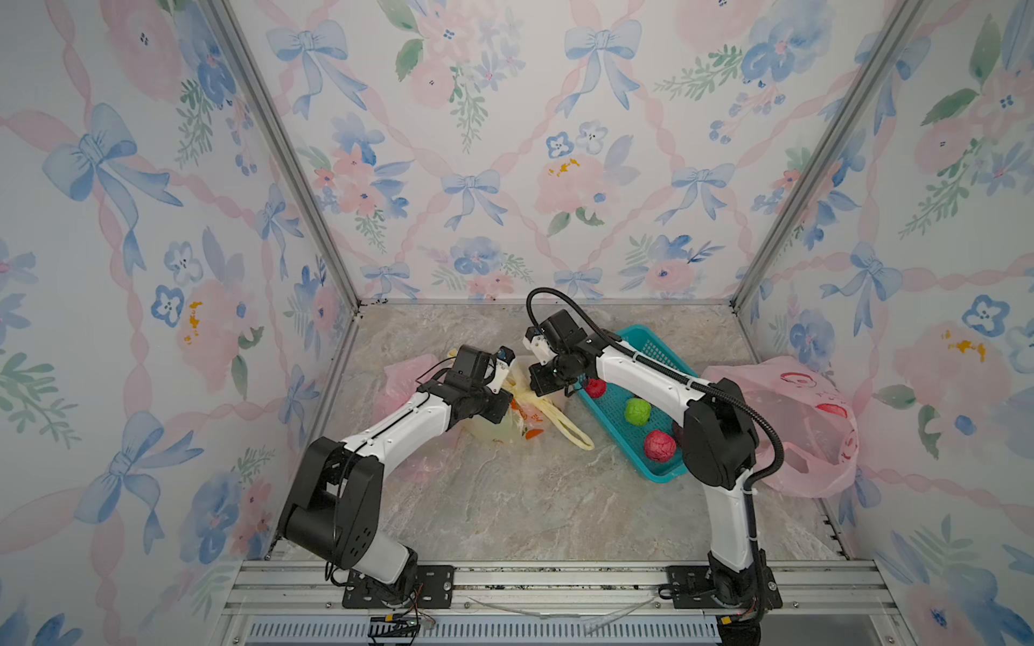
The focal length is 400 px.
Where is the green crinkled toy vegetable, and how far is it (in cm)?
(638, 412), 93.2 cm
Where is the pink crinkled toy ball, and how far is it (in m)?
(659, 446), 0.876 m
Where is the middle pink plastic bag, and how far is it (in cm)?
(399, 379), 85.6 cm
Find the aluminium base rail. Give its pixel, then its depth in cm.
(510, 596), 75.3 cm
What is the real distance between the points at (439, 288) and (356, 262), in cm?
24.4
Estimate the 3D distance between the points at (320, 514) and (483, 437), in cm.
52.0
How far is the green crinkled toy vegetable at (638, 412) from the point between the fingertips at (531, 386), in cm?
25.5
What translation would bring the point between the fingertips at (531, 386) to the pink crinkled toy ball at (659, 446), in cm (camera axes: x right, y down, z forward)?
27.9, 12.3, -5.6
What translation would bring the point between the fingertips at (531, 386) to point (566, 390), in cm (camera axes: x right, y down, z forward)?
7.1, -0.4, -10.9
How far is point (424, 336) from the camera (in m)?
1.16
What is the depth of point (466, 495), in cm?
87.2
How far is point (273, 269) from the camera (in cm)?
88.2
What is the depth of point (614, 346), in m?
0.67
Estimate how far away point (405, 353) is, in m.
1.11
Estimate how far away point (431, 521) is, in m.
0.84
